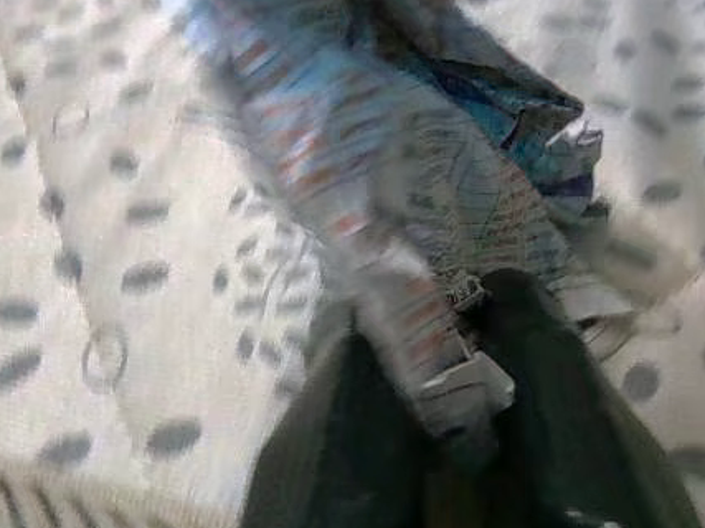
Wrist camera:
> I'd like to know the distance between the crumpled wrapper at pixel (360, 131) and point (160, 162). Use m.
0.080
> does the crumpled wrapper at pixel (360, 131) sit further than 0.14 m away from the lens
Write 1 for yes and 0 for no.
0
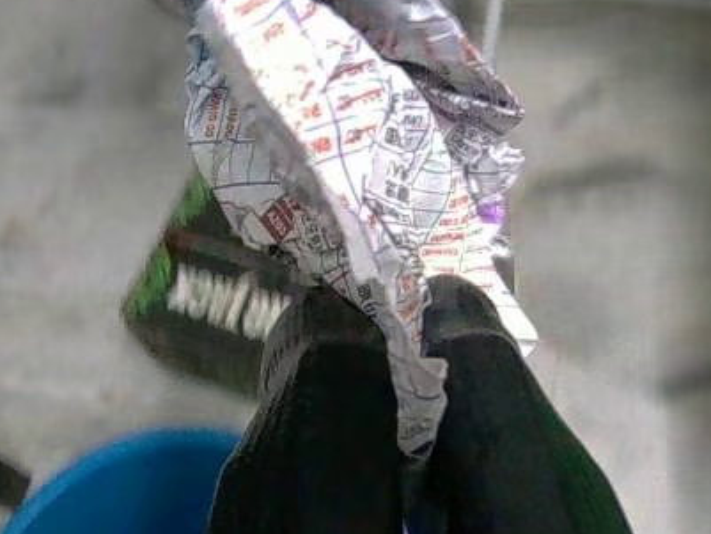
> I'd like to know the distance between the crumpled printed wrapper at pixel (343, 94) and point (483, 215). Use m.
0.049
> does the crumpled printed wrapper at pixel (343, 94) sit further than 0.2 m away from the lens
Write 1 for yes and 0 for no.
0
